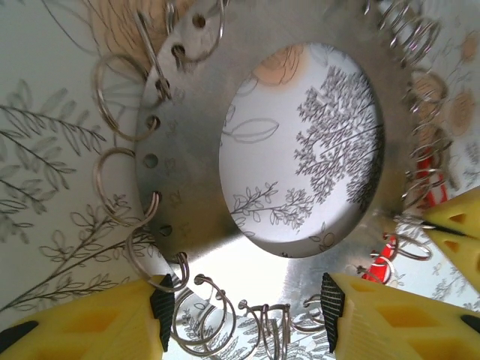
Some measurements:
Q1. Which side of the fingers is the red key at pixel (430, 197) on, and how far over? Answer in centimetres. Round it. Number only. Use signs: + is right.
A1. 11

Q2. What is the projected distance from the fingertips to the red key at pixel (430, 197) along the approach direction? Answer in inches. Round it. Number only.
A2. 3

